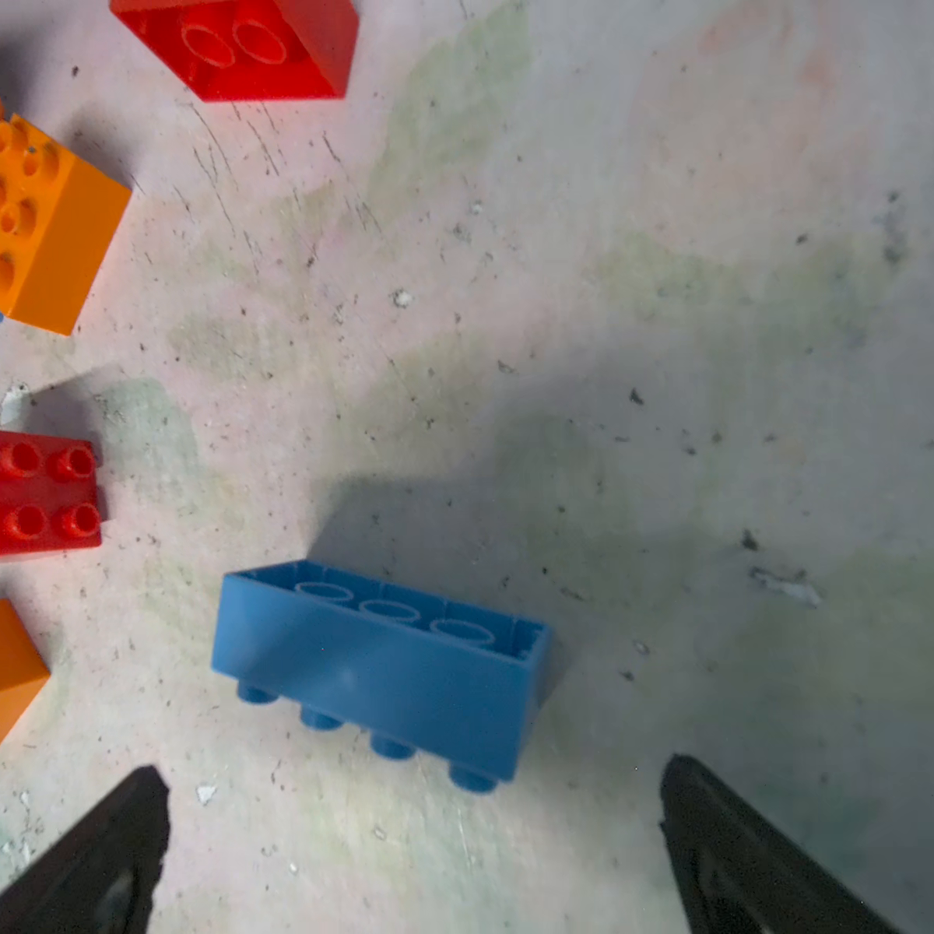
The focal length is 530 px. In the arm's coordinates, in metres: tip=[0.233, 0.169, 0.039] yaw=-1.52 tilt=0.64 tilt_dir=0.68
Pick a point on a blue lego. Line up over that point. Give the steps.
Blue lego: pixel (375, 672)
Where the gripper would land: (408, 778)
Error right in the picture ≈ -0.005 m
Error up in the picture ≈ 0.019 m
Picture right, in the arm's axes = (cos(yaw), sin(yaw)) = (cos(-1.52), sin(-1.52)) = (0.051, -0.999)
Picture up, in the arm's axes = (-sin(yaw), cos(yaw)) = (0.999, 0.051)
Move = error right · picture right + error up · picture up = -0.005 · (0.051, -0.999) + 0.019 · (0.999, 0.051) = (0.019, 0.006) m
Goal = tip + move = (0.233, 0.169) + (0.019, 0.006) = (0.252, 0.175) m
Distance to move = √(0.019² + 0.006²) = 0.01992 m
Lined up to begin with (within 0.02 m)? 0.01992 < 0.02, so yes
